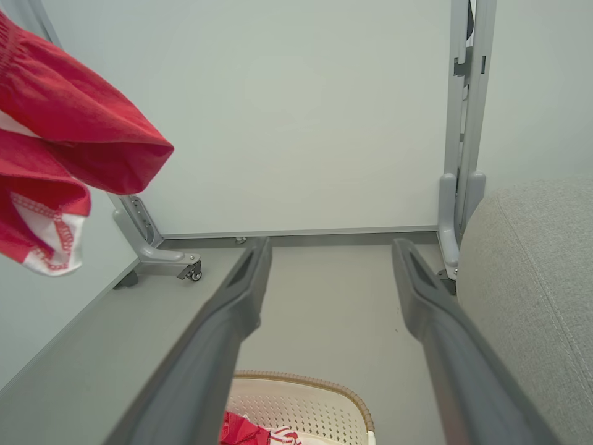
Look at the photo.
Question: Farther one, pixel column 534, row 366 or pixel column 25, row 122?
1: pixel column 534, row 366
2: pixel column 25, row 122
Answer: 1

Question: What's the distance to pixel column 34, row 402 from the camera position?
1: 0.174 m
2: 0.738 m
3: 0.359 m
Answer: 2

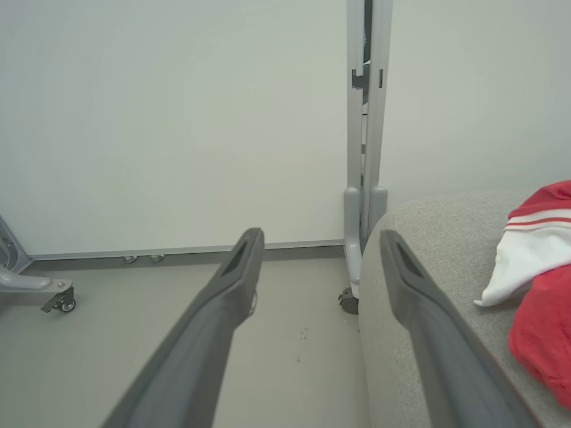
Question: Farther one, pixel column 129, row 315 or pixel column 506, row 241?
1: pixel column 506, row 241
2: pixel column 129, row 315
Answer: 2

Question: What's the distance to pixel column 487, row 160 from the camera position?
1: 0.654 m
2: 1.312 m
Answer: 1

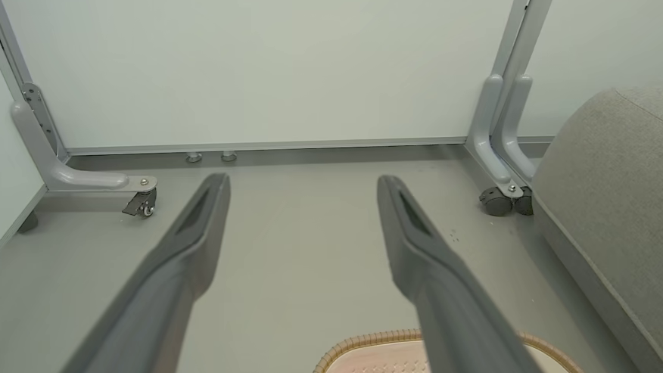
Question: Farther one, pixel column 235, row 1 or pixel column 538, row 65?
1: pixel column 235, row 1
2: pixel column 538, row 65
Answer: 2

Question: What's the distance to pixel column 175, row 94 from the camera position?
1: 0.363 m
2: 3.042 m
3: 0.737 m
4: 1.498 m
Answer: 3

